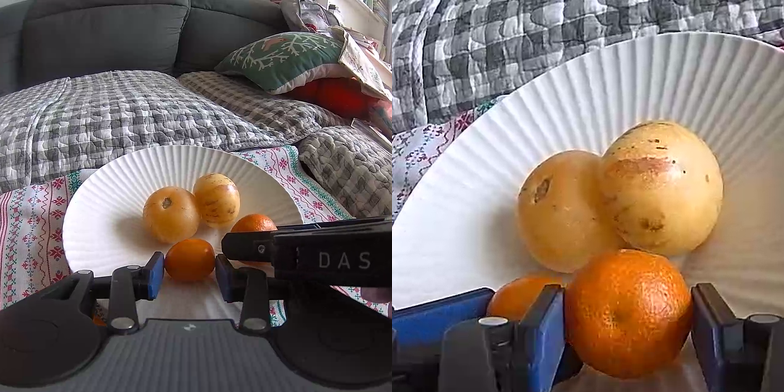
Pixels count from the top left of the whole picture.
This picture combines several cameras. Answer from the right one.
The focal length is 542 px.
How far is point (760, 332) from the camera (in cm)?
10.1
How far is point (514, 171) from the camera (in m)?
0.272
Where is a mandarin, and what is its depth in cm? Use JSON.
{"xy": [629, 312], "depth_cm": 12.8}
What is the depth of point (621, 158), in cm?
19.3
